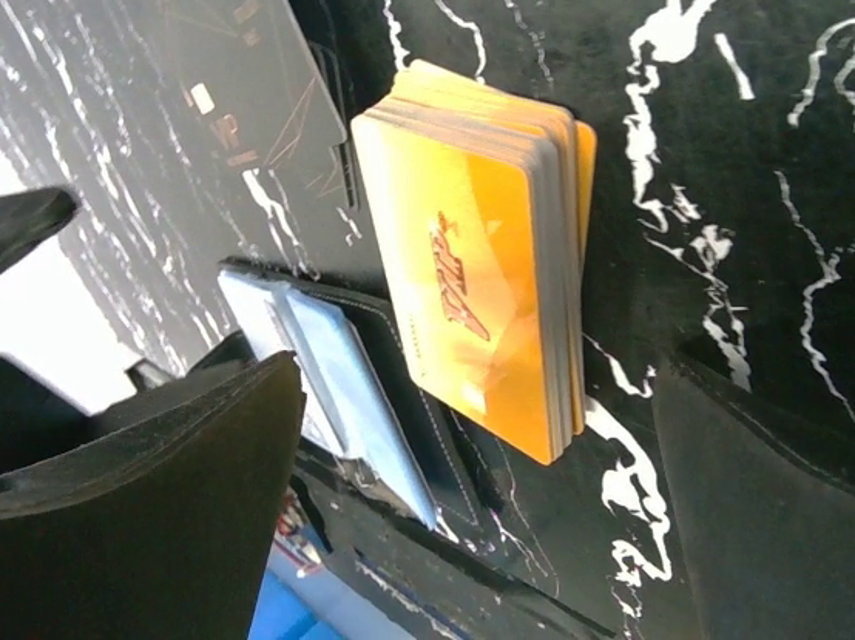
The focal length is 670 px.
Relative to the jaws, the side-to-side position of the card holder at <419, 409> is 2cm to the left.
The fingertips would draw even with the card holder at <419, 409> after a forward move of 4cm.
